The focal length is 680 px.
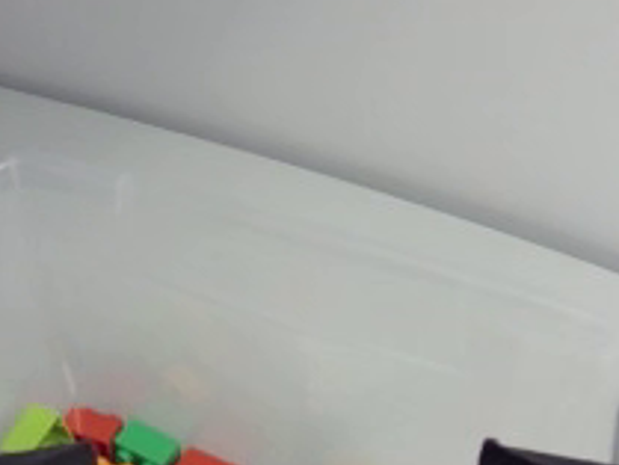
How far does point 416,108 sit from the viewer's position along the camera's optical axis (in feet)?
1.731

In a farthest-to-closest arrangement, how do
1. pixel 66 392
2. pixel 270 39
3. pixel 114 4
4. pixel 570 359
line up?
1. pixel 114 4
2. pixel 270 39
3. pixel 66 392
4. pixel 570 359

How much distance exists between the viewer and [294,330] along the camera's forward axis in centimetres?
26.7

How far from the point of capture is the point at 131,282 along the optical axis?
289 millimetres

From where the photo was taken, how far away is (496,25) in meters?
0.458

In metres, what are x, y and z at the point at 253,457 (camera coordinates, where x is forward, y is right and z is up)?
(0.320, -0.028, -0.111)

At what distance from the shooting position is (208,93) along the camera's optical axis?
2.022ft

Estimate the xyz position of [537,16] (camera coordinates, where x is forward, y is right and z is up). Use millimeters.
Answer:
(439, 160, 154)

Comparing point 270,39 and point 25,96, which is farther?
point 25,96

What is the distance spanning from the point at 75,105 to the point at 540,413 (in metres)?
0.619

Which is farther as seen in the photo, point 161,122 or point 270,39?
point 161,122

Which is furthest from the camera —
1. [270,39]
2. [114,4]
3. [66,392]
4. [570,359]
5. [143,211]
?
[114,4]

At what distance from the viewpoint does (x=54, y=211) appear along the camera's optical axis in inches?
11.25

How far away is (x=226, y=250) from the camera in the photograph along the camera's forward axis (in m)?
0.261

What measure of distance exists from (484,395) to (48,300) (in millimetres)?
210

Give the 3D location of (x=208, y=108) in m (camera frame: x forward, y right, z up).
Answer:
(0.628, -0.095, 0.119)

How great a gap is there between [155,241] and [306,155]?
0.348m

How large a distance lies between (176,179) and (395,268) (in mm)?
376

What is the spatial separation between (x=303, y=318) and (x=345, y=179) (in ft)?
1.149

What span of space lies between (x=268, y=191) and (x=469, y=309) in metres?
0.356

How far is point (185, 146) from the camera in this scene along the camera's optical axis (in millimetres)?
622

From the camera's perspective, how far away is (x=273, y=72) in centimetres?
57.1

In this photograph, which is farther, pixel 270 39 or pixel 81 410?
pixel 270 39
